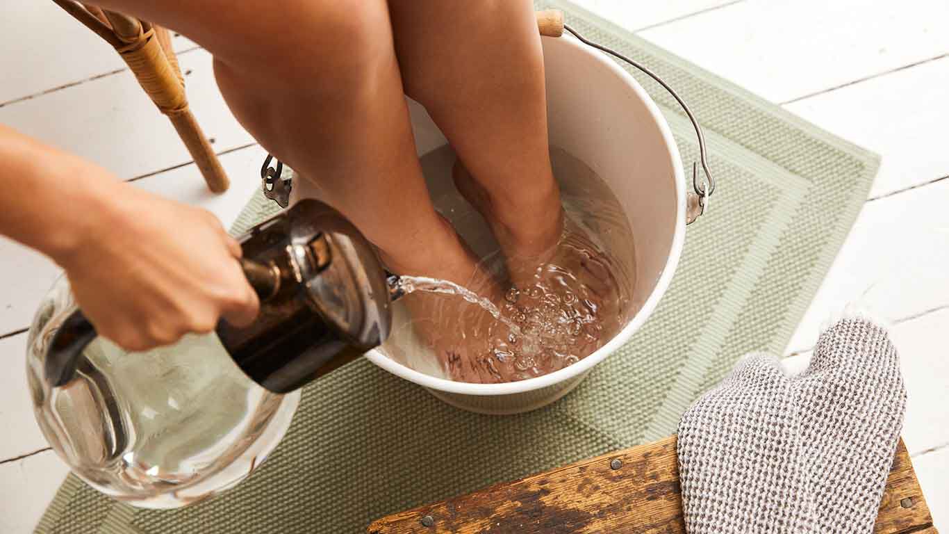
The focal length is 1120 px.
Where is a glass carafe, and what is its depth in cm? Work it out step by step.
Pixel: (153, 414)
Edge pixels: (26, 373), (271, 450)
Apparent size = √((271 − 26)² + (450 − 373)²) = 257 px
Physical size ≈ 15.4 cm
Depth = focal length × physical size ÷ apparent size = 1120 × 15.4 ÷ 257 = 67.1 cm
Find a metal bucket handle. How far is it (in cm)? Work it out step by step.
Pixel: (552, 28)
Edge pixels: (267, 154), (697, 119)
Apparent size = √((697 − 267)² + (154 − 119)²) = 431 px
Physical size ≈ 34.3 cm
Depth = focal length × physical size ÷ apparent size = 1120 × 34.3 ÷ 431 = 89.1 cm
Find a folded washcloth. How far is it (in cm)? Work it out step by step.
Pixel: (795, 440)
Edge pixels: (685, 514), (897, 372)
Apparent size = √((897 − 685)² + (514 − 372)²) = 255 px
Physical size ≈ 20.4 cm
Depth = focal length × physical size ÷ apparent size = 1120 × 20.4 ÷ 255 = 89.6 cm
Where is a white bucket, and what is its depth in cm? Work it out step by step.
Pixel: (631, 175)
Edge pixels: (515, 411), (631, 78)
Apparent size = √((631 − 515)² + (411 − 78)²) = 353 px
Physical size ≈ 29.8 cm
Depth = focal length × physical size ÷ apparent size = 1120 × 29.8 ÷ 353 = 94.5 cm
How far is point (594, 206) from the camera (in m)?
1.05
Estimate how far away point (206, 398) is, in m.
0.67
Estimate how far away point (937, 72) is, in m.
1.23
